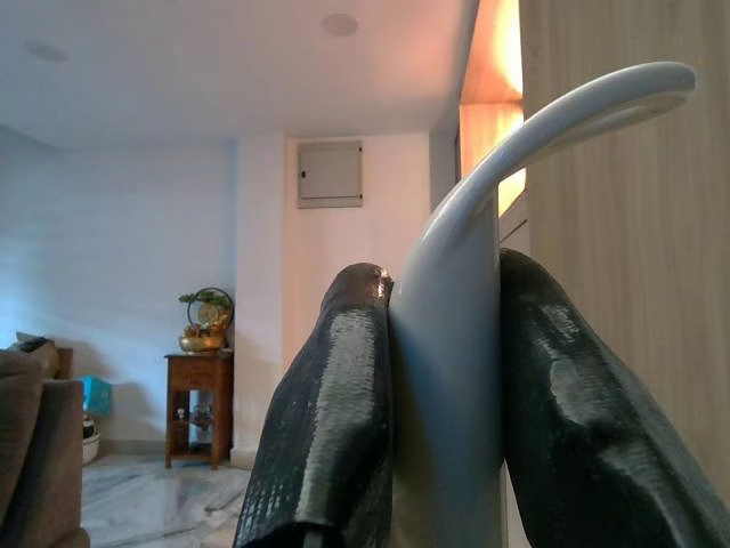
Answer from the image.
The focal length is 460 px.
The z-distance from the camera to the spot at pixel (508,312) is 74 millimetres.
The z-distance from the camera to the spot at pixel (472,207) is 72 millimetres.
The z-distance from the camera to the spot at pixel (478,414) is 72 millimetres.
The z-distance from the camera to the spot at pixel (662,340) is 883 millimetres.
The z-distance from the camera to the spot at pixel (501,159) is 71 millimetres.
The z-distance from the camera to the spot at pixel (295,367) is 65 millimetres.
